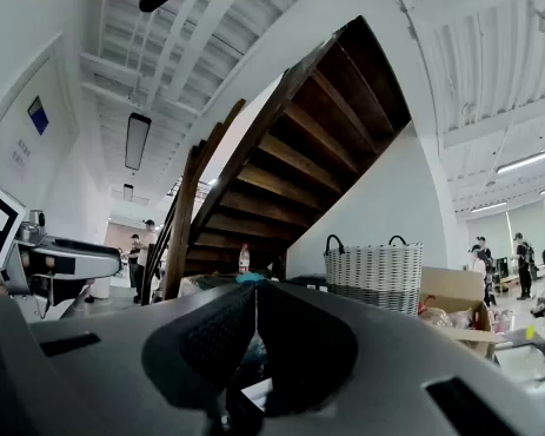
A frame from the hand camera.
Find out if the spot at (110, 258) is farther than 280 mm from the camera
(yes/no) No.
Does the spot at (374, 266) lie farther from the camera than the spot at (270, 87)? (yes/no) No.
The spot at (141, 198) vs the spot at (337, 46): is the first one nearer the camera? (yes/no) No.
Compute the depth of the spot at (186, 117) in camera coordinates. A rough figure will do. Approx. 1657 mm.
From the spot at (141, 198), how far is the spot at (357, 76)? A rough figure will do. Approx. 5331 mm.
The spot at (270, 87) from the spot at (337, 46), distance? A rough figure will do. Approx. 541 mm.
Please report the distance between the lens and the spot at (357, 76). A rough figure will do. Approx. 962 mm.
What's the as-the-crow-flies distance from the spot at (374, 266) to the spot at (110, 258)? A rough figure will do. Approx. 643 mm.
